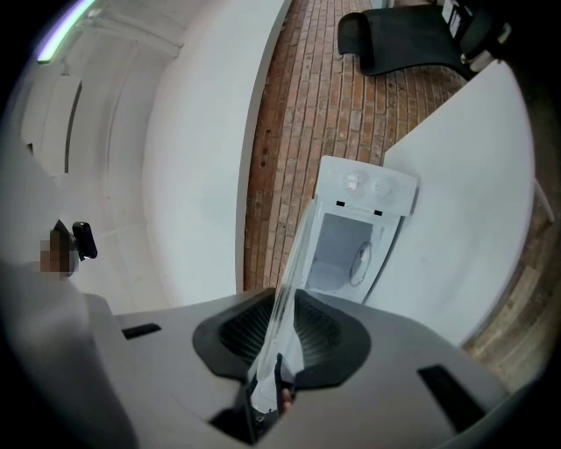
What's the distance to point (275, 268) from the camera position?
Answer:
34.5 inches.
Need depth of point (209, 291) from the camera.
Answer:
39.2 inches.
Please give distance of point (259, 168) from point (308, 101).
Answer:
18.6 inches.
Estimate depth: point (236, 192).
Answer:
26.5 inches.
